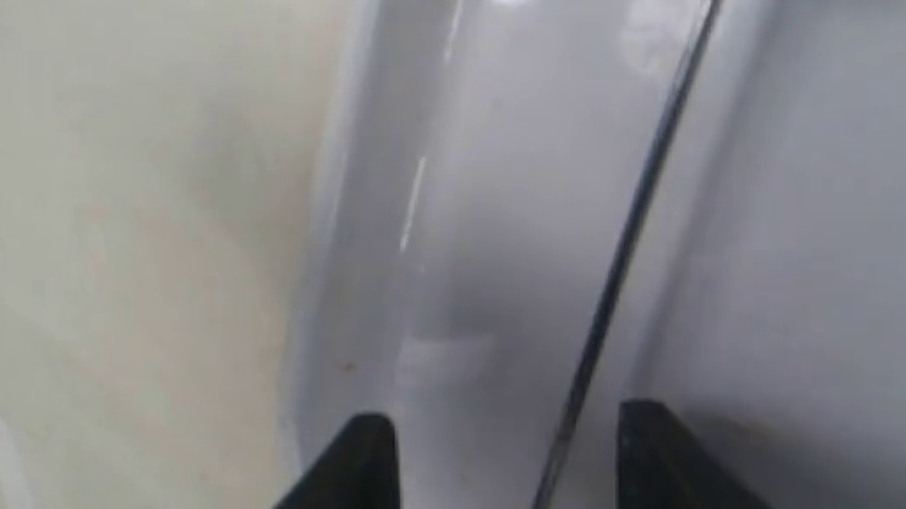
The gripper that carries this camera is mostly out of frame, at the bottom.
(1) does the skewer located at (608, 295) fall within 18mm of gripper tips
Reply YES or NO.
Solution: NO
